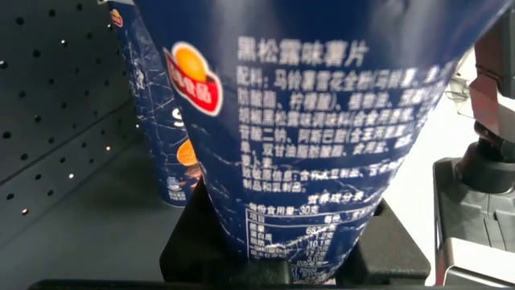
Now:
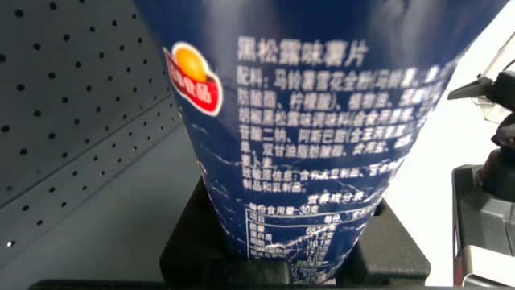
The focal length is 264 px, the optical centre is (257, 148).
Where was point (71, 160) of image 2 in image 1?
[30, 164]
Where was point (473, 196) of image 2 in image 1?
[453, 188]
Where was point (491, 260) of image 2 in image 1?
[473, 252]
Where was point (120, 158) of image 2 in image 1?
[89, 159]
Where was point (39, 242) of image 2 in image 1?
out of view
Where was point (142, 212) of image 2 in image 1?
[115, 218]
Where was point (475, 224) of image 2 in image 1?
[455, 216]
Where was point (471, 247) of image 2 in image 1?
[452, 239]
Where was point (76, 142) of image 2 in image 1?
[35, 143]
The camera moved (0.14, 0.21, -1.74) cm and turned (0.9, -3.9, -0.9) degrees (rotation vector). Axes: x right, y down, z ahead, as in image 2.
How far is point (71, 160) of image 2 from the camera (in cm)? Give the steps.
Same point in image 1: (30, 164)
Lens distortion: small
Without the rotation = (30, 164) rotated by (-0.9, 3.9, 0.9) degrees = (59, 164)
Shift in x = 59 − 71 = -12 px
Pixels from centre = 59 − 257 = -198 px
Depth = (focal length × move right − pixels from centre × move ahead) ÷ shift = (264 × 0.14 − (-198) × (-1.74)) ÷ (-12) = (36.96 − 344.52) ÷ (-12) = -307.56 ÷ (-12) = 25.6 cm
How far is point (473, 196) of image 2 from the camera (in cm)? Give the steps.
Same point in image 1: (453, 188)
Lens distortion: small
Without the rotation = (453, 188) rotated by (-0.9, 3.9, 0.9) degrees = (482, 198)
Shift in x = 482 − 473 = 9 px, too small to triangulate
Depth ≈ 46.4 cm
